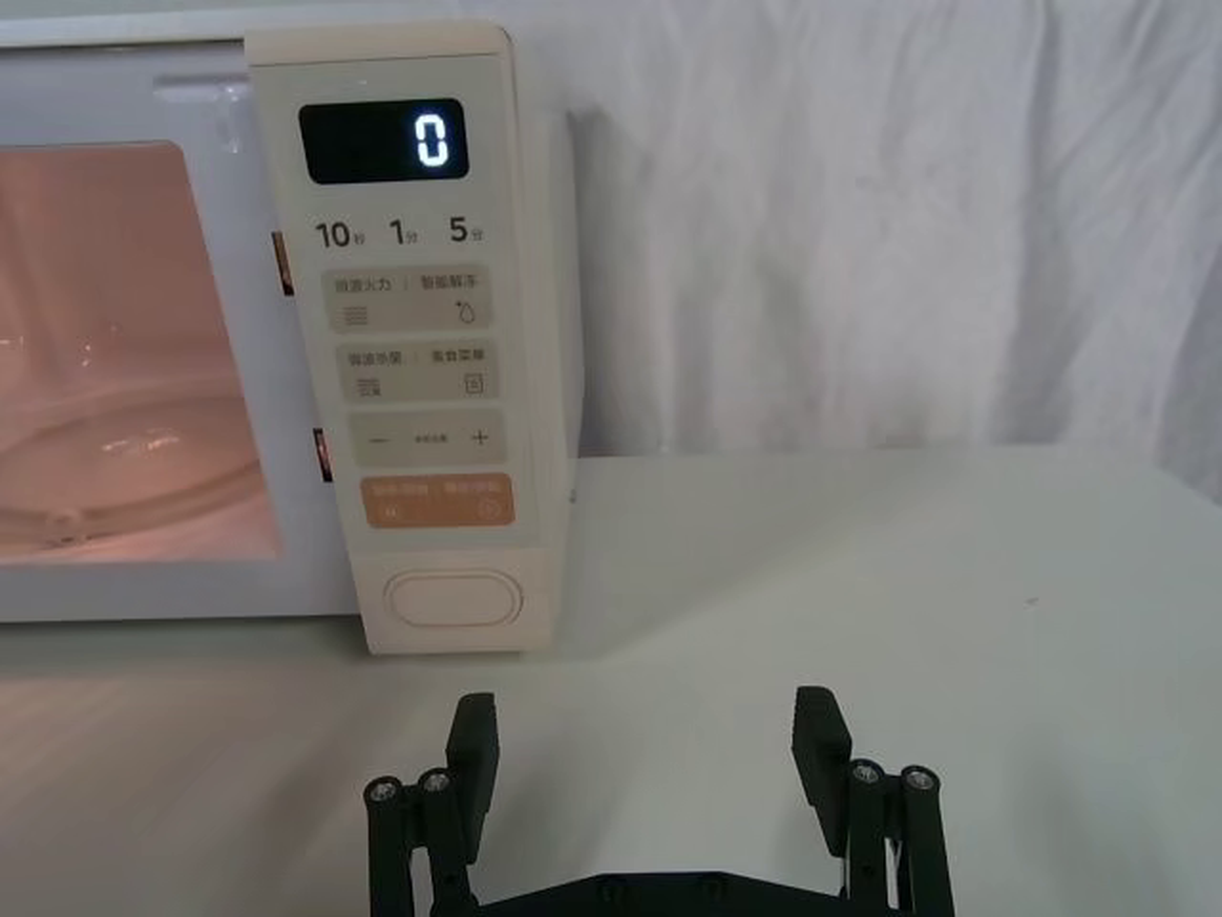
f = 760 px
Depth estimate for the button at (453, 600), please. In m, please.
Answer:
around 0.310 metres
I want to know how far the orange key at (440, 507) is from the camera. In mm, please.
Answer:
around 292 millimetres
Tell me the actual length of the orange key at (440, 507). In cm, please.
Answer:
around 5.8 centimetres
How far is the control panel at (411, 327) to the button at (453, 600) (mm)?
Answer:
around 115 millimetres
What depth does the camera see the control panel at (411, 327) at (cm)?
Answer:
around 26.2 centimetres
